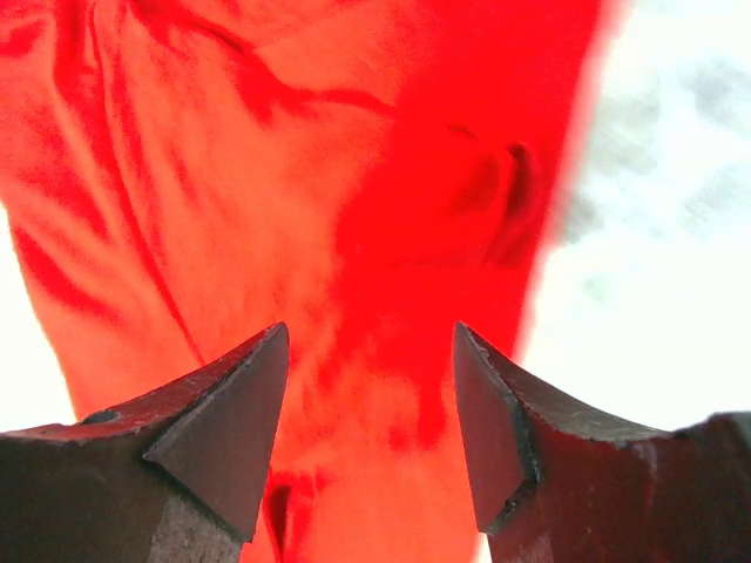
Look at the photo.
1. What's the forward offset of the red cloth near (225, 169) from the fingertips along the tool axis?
Still 7.3 cm.
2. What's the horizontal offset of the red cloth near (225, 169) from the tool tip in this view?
Probably 6.0 cm to the left.
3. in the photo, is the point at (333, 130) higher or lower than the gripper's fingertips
The point at (333, 130) is higher in the photo.
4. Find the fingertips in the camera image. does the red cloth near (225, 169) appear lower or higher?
The red cloth near (225, 169) is higher in the camera image.
